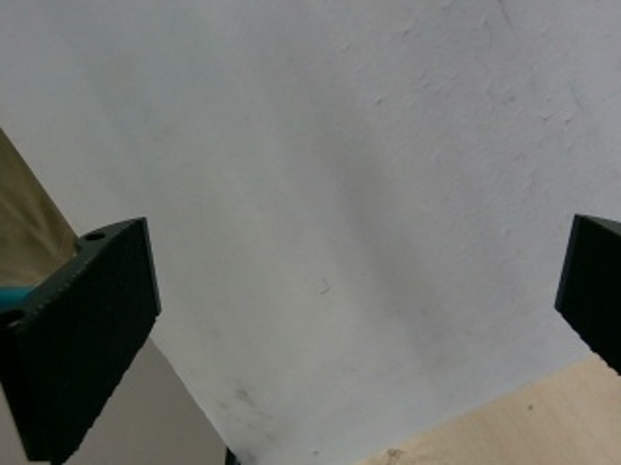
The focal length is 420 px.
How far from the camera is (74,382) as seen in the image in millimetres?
72

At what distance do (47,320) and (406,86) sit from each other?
0.180 meters

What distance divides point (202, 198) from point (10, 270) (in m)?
0.236

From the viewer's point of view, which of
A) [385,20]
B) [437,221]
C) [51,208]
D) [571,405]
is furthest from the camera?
[51,208]

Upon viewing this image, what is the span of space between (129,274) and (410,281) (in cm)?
16.0

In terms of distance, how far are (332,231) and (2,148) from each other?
0.960ft

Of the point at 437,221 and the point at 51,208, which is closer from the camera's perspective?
the point at 437,221

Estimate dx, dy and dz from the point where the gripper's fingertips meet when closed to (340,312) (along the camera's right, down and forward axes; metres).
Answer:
(0.007, 0.035, 0.114)

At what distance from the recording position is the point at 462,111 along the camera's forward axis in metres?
0.201

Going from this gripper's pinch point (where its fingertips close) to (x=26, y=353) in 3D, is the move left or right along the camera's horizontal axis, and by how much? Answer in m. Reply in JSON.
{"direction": "left", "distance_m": 0.051}

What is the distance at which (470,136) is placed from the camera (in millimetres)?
204

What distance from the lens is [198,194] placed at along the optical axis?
0.215 m

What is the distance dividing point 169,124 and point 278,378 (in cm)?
14.7

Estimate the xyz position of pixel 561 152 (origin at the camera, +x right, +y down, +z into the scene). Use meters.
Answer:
(0.123, -0.039, 0.204)

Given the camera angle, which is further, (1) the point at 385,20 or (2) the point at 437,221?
(2) the point at 437,221

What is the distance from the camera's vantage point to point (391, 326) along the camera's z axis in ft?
0.744

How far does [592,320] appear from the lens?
87mm

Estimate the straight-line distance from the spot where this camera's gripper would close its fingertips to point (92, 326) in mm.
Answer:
62

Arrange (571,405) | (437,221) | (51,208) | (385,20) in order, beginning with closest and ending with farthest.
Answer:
1. (385,20)
2. (437,221)
3. (571,405)
4. (51,208)

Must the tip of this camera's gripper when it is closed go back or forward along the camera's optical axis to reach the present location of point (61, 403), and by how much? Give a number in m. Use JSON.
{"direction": "back", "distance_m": 0.044}

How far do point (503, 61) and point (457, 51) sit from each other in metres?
0.022

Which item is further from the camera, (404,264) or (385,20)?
(404,264)

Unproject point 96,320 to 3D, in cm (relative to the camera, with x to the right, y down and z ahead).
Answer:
(-4.0, 1.6, 7.8)

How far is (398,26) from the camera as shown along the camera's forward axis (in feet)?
0.635

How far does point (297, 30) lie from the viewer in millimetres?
196

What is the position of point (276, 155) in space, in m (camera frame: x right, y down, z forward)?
(-0.017, -0.038, 0.209)

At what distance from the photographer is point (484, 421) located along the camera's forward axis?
0.808 feet
